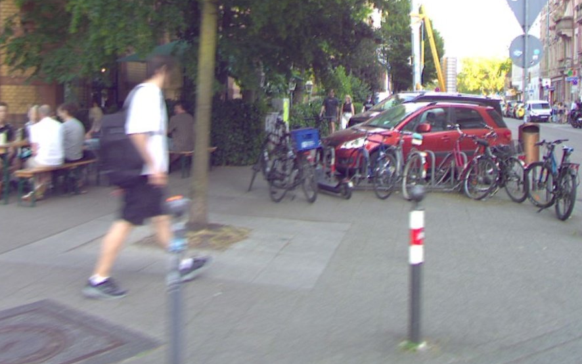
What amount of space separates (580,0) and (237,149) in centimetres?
4715

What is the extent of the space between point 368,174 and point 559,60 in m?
63.1

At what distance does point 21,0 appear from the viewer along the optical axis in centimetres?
1100

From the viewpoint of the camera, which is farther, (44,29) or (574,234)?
(44,29)

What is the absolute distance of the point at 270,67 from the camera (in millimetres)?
12187

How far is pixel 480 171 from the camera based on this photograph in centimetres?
1111

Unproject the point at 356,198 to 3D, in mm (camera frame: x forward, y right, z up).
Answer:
(9860, 954, -212)

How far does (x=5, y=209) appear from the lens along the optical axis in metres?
8.05

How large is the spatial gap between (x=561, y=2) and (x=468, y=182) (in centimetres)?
6114

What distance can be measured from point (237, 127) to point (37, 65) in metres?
4.36

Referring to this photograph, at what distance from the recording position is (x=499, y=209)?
954cm

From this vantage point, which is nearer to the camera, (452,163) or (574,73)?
(452,163)

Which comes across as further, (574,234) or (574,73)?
(574,73)

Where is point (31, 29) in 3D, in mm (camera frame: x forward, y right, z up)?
(11685, -4864, 2738)

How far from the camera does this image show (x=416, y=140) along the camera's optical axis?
10.5m

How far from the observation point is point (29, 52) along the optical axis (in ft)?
36.6

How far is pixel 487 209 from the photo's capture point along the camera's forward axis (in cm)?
953

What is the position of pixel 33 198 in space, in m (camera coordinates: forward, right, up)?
(8.43, -3.40, -0.21)

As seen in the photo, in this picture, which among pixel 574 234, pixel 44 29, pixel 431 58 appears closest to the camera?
pixel 574 234

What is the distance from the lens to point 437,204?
9623 millimetres

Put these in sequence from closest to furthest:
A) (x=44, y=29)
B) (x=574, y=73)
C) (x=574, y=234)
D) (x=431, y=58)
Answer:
(x=574, y=234)
(x=44, y=29)
(x=574, y=73)
(x=431, y=58)

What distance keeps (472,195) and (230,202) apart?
13.8ft

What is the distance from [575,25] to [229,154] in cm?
5481
